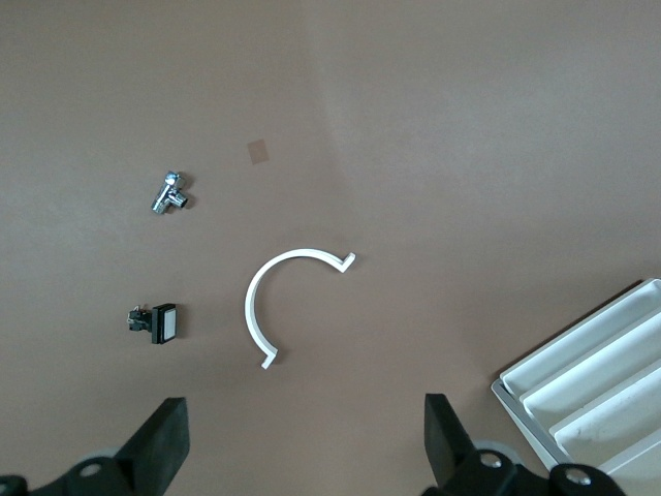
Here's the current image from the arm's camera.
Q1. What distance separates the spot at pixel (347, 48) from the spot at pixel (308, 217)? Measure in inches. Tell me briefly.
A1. Roughly 9.1 in in a straight line.

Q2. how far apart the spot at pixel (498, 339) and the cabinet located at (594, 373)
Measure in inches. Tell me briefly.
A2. Best guess: 4.7 in.

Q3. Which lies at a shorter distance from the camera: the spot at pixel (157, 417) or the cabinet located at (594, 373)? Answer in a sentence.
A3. I'd say the spot at pixel (157, 417).

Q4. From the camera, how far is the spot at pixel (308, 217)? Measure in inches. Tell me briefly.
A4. Estimated at 21.6 in.

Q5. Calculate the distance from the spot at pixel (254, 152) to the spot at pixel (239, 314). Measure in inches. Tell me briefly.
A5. Close to 8.9 in.

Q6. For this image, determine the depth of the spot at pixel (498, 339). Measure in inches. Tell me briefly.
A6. Close to 22.1 in.

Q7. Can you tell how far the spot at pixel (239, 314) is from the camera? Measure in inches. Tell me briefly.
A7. 22.2 in or so.

